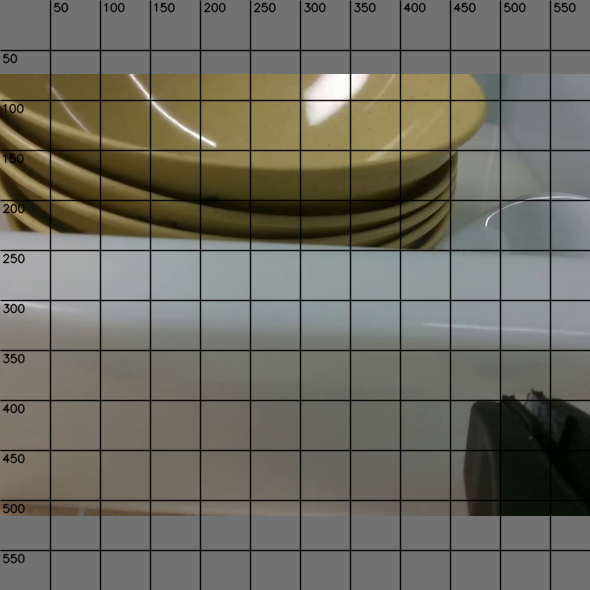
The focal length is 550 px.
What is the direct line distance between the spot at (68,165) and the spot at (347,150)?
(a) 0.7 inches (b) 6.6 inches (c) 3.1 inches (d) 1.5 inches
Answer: b
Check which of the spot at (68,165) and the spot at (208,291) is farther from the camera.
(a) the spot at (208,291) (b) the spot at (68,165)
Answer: b
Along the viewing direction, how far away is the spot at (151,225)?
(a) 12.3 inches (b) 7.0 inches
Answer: b
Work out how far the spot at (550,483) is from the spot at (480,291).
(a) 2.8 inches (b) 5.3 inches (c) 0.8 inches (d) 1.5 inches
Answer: d
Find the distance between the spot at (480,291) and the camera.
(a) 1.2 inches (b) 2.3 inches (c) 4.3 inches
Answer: c
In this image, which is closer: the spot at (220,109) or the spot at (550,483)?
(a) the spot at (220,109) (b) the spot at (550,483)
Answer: b
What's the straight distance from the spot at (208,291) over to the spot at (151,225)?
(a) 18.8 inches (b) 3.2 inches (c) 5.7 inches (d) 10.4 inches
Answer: b
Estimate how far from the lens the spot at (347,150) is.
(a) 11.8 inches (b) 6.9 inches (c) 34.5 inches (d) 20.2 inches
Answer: a
